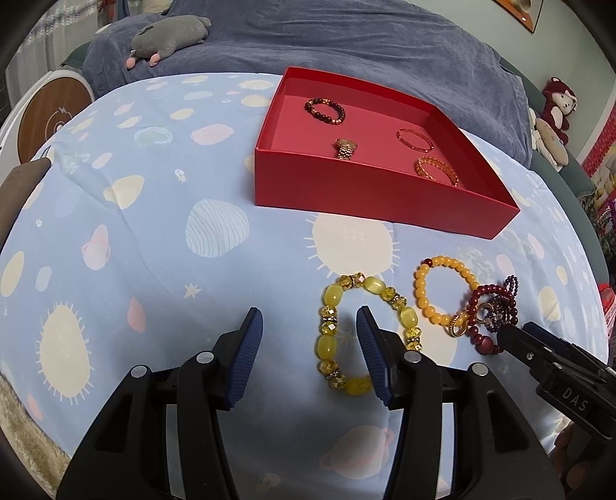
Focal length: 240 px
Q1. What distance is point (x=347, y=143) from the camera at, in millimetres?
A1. 226

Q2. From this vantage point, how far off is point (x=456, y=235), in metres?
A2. 0.190

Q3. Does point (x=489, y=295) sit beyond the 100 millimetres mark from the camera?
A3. Yes

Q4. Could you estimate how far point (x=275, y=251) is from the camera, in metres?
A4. 0.149

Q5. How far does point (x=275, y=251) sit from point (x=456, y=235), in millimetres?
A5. 165

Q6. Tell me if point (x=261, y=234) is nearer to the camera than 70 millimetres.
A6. No

